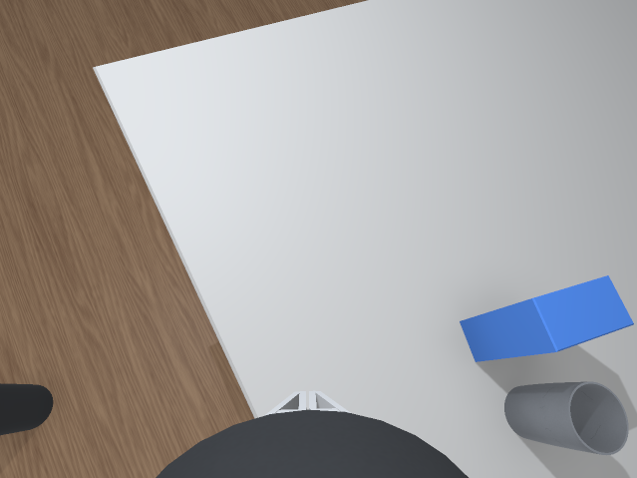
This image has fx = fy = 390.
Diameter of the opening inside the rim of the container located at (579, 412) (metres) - 0.03 metres
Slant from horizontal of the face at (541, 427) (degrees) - 89°
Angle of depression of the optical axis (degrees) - 67°
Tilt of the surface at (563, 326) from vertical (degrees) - 90°
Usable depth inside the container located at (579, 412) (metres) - 0.06 metres
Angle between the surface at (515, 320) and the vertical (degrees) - 0°
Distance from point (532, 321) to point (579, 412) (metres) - 0.08 metres
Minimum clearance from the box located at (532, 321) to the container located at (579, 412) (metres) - 0.02 metres
